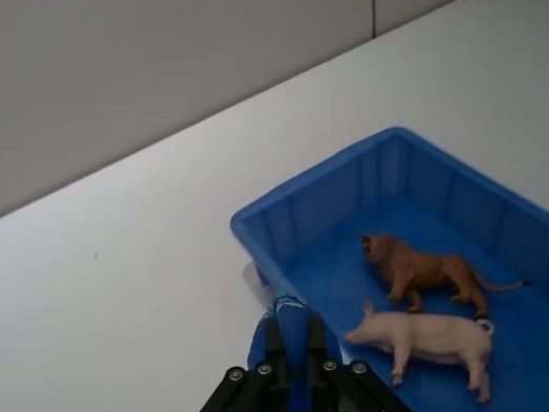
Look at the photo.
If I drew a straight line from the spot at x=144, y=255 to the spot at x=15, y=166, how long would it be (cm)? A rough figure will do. 20 cm
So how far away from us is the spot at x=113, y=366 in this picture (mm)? 325 mm
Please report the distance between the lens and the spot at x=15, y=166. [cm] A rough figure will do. 46 cm
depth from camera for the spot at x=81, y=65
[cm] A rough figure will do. 44 cm
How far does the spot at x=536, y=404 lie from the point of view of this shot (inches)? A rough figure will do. 10 in
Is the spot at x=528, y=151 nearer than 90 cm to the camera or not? yes
